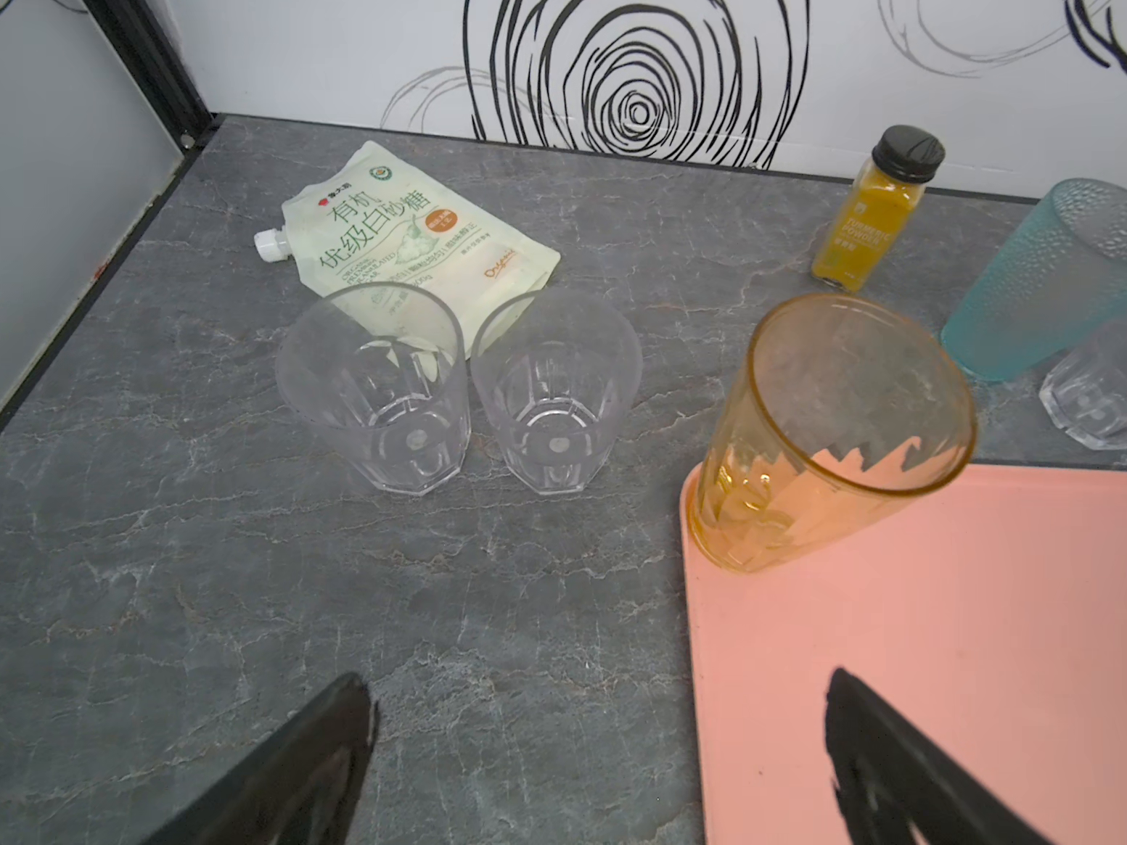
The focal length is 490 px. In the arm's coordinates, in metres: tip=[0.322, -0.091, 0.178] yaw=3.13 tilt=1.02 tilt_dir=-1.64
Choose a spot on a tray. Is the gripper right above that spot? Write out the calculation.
Tray: at (1065, 613)
Where the gripper would land: (559, 723)
Offset right in the picture ≈ 0.294 m
Offset up in the picture ≈ 0.049 m
Picture right, in the arm's axes = (cos(yaw), sin(yaw)) = (cos(3.13), sin(3.13)) = (-1.000, 0.012)
Picture up, in the arm's axes = (-sin(yaw), cos(yaw)) = (-0.012, -1.000)
Move = offset right · picture right + offset up · picture up = 0.294 · (-1.000, 0.012) + 0.049 · (-0.012, -1.000) = (-0.295, -0.045) m
Target = tip + move = (0.322, -0.091) + (-0.295, -0.045) = (0.027, -0.136) m
Length of the move = √((-0.295)² + (-0.045)²) = 0.298 m
Lined up (within 0.02 m)? 0.298 ≥ 0.02, so no
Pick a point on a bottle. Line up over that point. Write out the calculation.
Bottle: at (906, 157)
Where the gripper would land: (559, 723)
Offset right in the picture ≈ 0.213 m
Offset up in the picture ≈ 0.296 m
Picture right, in the arm's axes = (cos(yaw), sin(yaw)) = (cos(3.13), sin(3.13)) = (-1.000, 0.012)
Picture up, in the arm's axes = (-sin(yaw), cos(yaw)) = (-0.012, -1.000)
Move = offset right · picture right + offset up · picture up = 0.213 · (-1.000, 0.012) + 0.296 · (-0.012, -1.000) = (-0.217, -0.293) m
Target = tip + move = (0.322, -0.091) + (-0.217, -0.293) = (0.105, -0.384) m
Length of the move = √((-0.217)² + (-0.293)²) = 0.365 m
Lined up before the move (within 0.02 m)? 0.365 ≥ 0.02, so no
